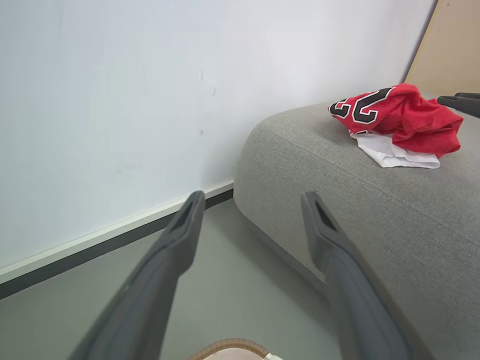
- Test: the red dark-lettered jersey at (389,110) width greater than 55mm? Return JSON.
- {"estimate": true}
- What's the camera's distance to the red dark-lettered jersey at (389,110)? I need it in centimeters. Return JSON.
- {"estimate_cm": 37.5}
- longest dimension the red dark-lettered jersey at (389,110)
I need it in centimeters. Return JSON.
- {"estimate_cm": 18.2}
